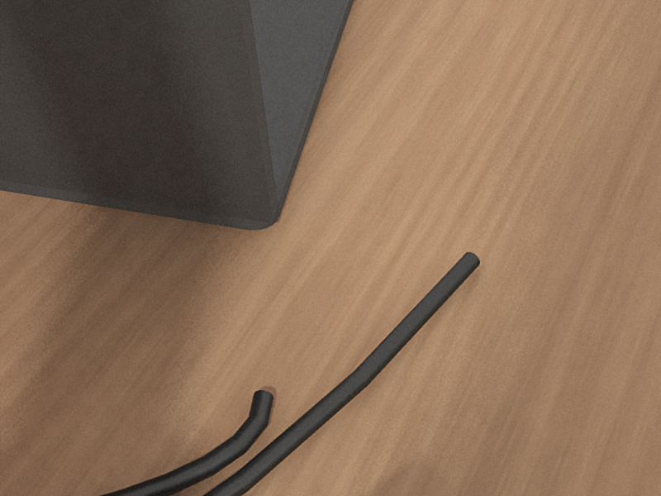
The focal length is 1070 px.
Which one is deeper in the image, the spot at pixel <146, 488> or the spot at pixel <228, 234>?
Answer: the spot at pixel <228, 234>
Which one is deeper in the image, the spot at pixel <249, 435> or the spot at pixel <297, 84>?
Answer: the spot at pixel <297, 84>
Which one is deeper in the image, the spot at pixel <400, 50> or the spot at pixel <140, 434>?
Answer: the spot at pixel <400, 50>
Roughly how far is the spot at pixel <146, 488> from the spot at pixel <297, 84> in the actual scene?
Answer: 7.3 inches
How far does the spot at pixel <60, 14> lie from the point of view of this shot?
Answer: 11.9 inches
